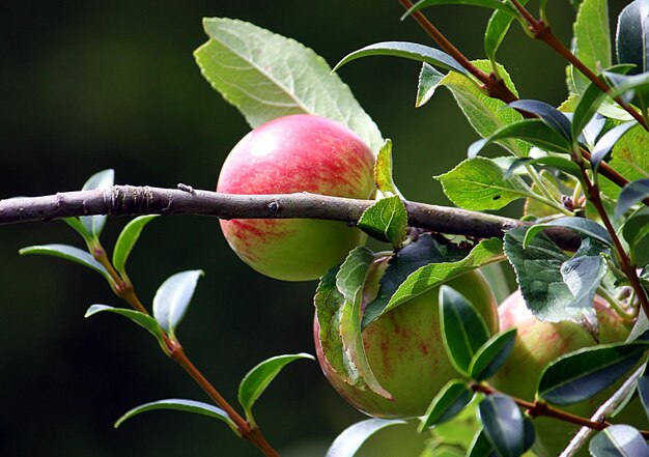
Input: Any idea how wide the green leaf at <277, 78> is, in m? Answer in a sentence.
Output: In reality, the green leaf at <277, 78> is 0.039 metres wide.
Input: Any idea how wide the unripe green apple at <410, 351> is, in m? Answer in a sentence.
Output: In reality, the unripe green apple at <410, 351> is 0.065 metres wide.
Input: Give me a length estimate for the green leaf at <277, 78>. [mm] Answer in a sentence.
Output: The longest visible dimension of the green leaf at <277, 78> is 82 millimetres.
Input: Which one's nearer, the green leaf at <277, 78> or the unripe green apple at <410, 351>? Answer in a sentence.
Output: Of the green leaf at <277, 78> and the unripe green apple at <410, 351>, the lower depth value goes to the unripe green apple.
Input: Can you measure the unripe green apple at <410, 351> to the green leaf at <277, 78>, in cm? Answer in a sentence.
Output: distance from the unripe green apple at <410, 351> to the green leaf at <277, 78> is roughly 14.9 centimetres
